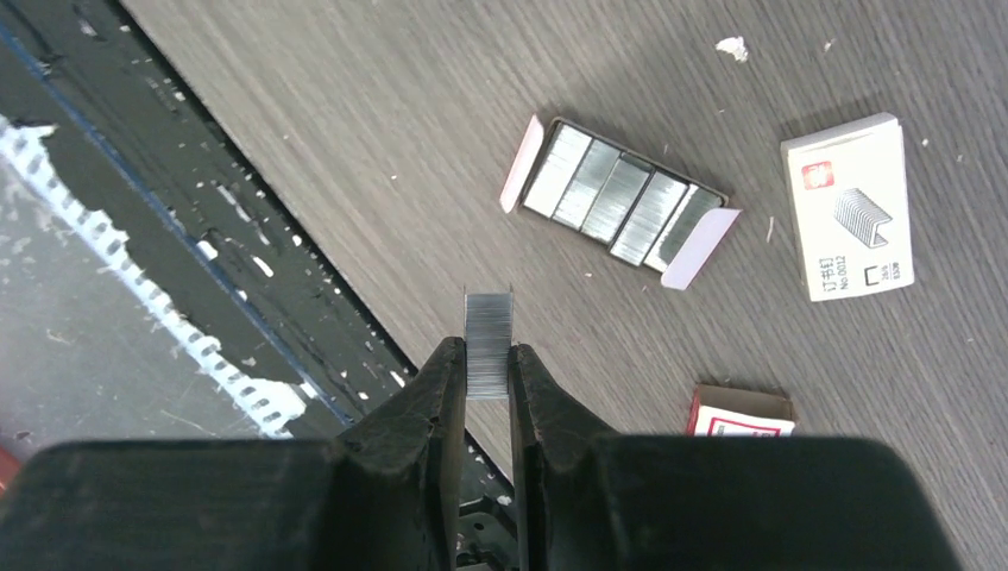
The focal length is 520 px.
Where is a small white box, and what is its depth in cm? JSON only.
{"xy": [845, 163], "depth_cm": 15.6}
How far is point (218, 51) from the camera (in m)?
0.22
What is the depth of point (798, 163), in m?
0.16
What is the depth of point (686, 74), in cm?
17.2
